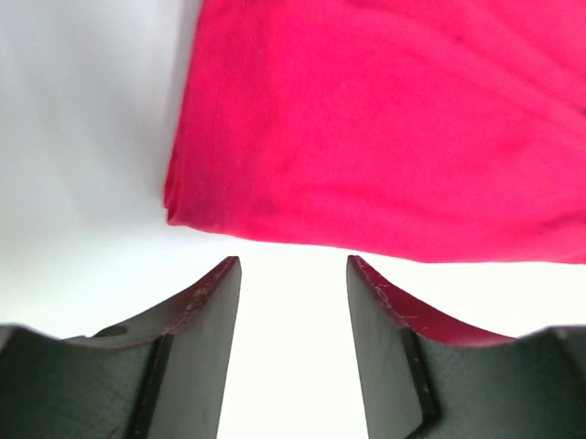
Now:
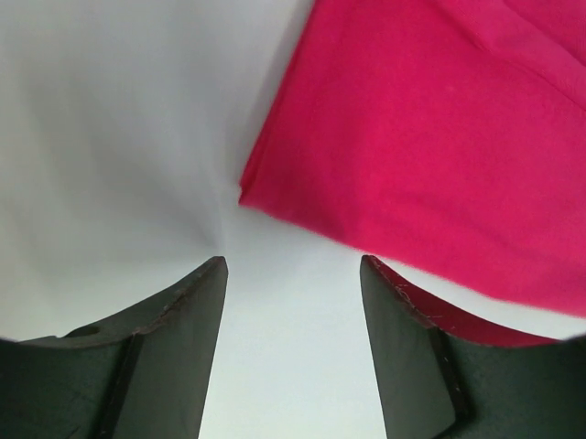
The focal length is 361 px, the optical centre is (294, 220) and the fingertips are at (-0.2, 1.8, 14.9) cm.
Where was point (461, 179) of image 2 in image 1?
[371, 164]
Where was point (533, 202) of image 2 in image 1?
[442, 171]
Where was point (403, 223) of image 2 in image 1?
[323, 212]
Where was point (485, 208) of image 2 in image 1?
[399, 184]
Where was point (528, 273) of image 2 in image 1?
[450, 234]
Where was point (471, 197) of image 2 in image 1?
[383, 177]
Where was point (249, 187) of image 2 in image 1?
[175, 206]
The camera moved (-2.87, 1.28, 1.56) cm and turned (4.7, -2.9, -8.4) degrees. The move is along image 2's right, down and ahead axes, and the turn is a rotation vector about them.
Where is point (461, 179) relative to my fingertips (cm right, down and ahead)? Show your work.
In image 1: (371, 164)
Lens distortion: small
With the camera's turn undone = (371, 164) rotated by (-4.7, 2.9, 8.4) degrees = (395, 207)
Shift in x = 395 - 461 = -66 px
Pixels from centre = 395 - 294 = 101 px
Depth = (focal length · move right - pixels from centre · move ahead) / shift = (361 · (-2.87) - 101 · 1.56) / (-66) = (-1036.07 - 157.56) / (-66) = -1193.63 / (-66) = 18.1 cm
Right of the camera = (x - centre x) · depth / focal length = (461 - 294) · 18.1 / 361 = 8.4 cm
Down from the camera = (y - centre y) · depth / focal length = (179 - 220) · 18.1 / 361 = -2.1 cm
Offset = (right, down, depth) - fingertips = (8.4, -2.1, 18.1) - (-0.2, 1.8, 14.9) = (8.6, -3.9, 3.2) cm
If I closed now, would that point be between the fingertips? no
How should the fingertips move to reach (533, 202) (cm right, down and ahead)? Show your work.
In image 1: (442, 171)
Lens distortion: small
With the camera's turn undone = (442, 171) rotated by (-4.7, 2.9, 8.4) degrees = (466, 224)
Shift in x = 466 - 533 = -67 px
Pixels from centre = 466 - 294 = 172 px
Depth = (focal length · move right - pixels from centre · move ahead) / shift = (361 · (-2.87) - 172 · 1.56) / (-67) = (-1036.07 - 268.32) / (-67) = -1304.39 / (-67) = 19.5 cm
Right of the camera = (x - centre x) · depth / focal length = (533 - 294) · 19.5 / 361 = 12.9 cm
Down from the camera = (y - centre y) · depth / focal length = (202 - 220) · 19.5 / 361 = -1.0 cm
Offset = (right, down, depth) - fingertips = (12.9, -1.0, 19.5) - (-0.2, 1.8, 14.9) = (13.1, -2.8, 4.6) cm
If I closed now, would that point be between the fingertips? no
